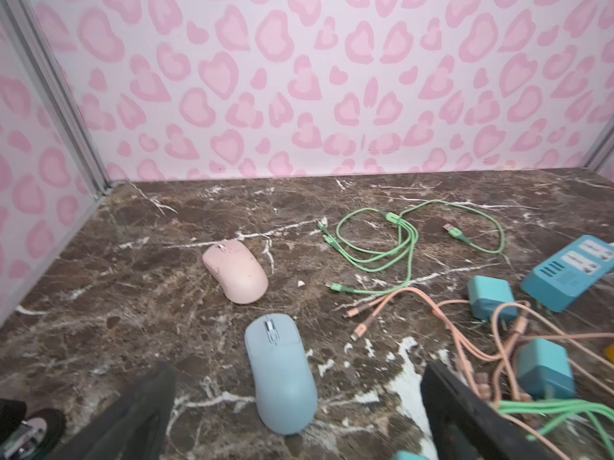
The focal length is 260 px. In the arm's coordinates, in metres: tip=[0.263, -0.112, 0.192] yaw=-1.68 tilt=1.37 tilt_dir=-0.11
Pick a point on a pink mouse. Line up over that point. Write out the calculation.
Pink mouse: pixel (234, 270)
Where the gripper would land: below the picture
Gap right in the picture ≈ -0.077 m
Gap up in the picture ≈ 0.188 m
Picture right, in the arm's axes = (cos(yaw), sin(yaw)) = (cos(-1.68), sin(-1.68)) = (-0.109, -0.994)
Picture up, in the arm's axes = (-sin(yaw), cos(yaw)) = (0.994, -0.109)
Move = gap right × picture right + gap up × picture up = -0.077 × (-0.109, -0.994) + 0.188 × (0.994, -0.109) = (0.195, 0.056) m
Target = tip + move = (0.263, -0.112) + (0.195, 0.056) = (0.458, -0.056) m
Distance to move = √(0.195² + 0.056²) = 0.203 m
Already lined up (within 0.02 m)? 0.203 ≥ 0.02, so no
